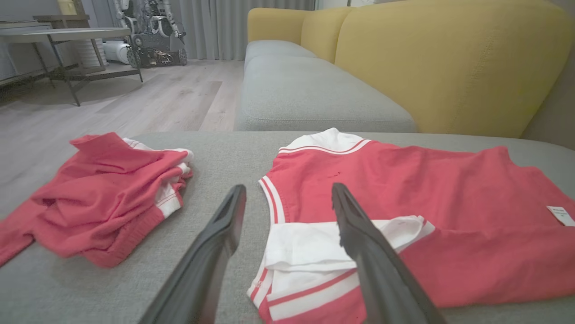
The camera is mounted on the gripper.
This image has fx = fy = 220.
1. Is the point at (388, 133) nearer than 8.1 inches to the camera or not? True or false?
False
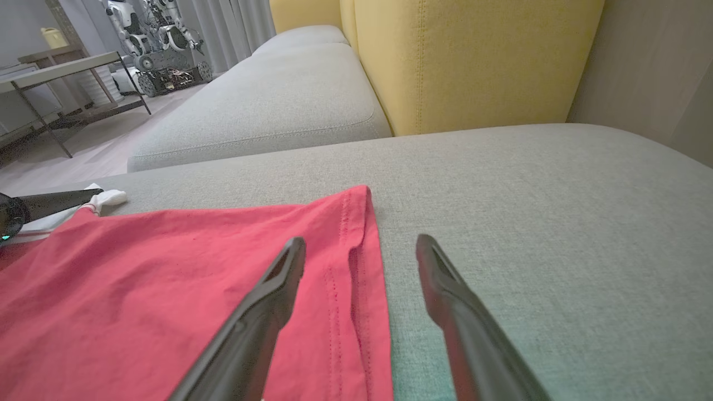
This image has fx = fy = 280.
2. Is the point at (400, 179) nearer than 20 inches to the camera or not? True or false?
True
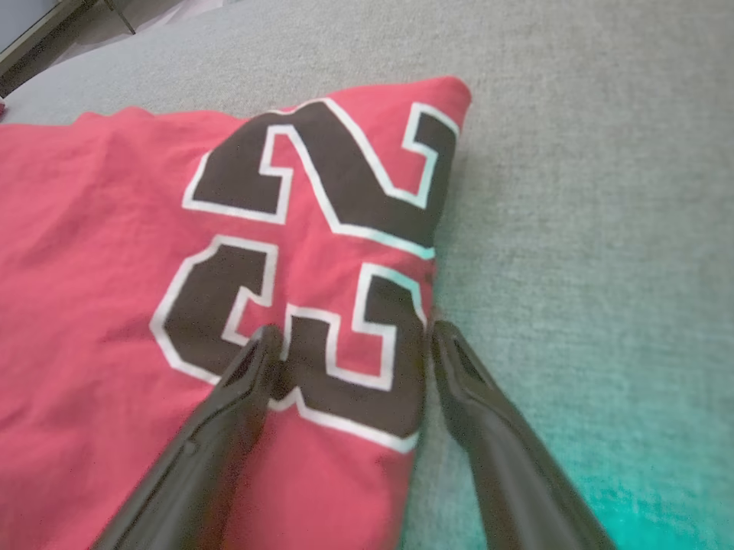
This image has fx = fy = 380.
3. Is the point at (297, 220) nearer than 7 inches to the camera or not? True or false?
True
